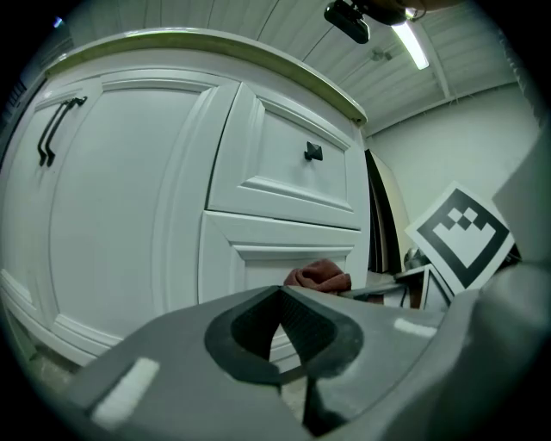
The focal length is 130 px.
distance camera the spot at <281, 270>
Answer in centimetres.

16.7

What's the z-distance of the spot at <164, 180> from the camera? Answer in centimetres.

11.2

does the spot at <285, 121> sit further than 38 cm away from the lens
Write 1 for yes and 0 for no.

0

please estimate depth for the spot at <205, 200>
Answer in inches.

5.1

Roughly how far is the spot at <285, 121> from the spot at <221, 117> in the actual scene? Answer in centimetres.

10.7

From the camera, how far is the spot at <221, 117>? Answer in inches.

5.5

